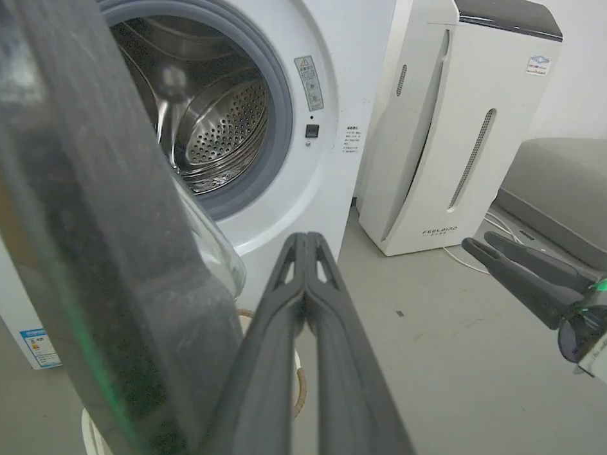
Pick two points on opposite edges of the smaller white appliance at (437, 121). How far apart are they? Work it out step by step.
Actual span ≈ 40.7 cm
Edges: (386, 104), (517, 148)
Span in pixels = sqrt((517 - 386)^2 + (148 - 104)^2) = 138 px
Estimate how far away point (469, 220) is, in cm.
106.3
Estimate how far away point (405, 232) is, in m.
1.00
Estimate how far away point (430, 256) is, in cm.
109.1
